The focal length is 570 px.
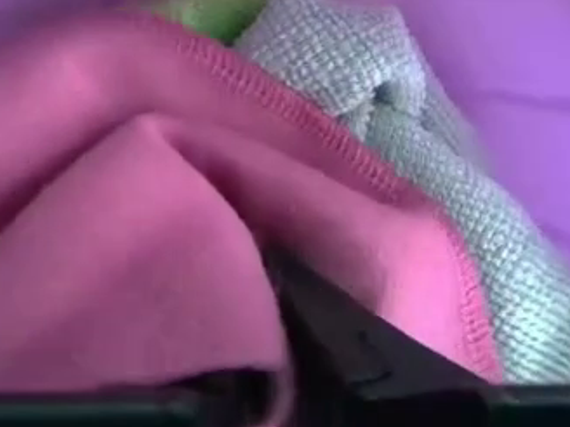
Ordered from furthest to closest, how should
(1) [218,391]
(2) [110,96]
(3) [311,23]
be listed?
(3) [311,23], (2) [110,96], (1) [218,391]

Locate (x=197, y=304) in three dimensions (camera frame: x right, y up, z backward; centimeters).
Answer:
(-1.2, -1.2, -7.6)

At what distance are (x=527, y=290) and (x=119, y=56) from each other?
83 millimetres

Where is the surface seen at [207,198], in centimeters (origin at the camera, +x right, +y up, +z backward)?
(-1.1, 0.2, -7.9)

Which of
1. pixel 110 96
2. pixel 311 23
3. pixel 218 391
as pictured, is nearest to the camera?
pixel 218 391

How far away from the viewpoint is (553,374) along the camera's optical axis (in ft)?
0.38

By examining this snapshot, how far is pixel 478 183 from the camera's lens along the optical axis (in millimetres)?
108

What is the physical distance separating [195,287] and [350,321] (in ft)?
0.07

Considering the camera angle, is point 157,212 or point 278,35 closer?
point 157,212

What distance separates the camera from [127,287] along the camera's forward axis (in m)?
0.07

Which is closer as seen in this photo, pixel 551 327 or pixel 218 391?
pixel 218 391

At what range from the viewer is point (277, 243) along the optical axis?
0.09 metres

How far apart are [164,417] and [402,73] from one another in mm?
85

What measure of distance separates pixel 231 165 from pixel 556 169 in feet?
0.22

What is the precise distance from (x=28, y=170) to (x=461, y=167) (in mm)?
75

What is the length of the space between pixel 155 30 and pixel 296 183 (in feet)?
0.10

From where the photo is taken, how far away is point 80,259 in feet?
0.23

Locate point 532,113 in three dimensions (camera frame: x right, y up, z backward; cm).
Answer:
(4.6, 1.9, -11.4)

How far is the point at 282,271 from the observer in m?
0.09

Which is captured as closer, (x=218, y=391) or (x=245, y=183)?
(x=218, y=391)

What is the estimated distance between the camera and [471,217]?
10.8cm

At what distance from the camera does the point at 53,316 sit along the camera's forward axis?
68mm

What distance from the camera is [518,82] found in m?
0.11
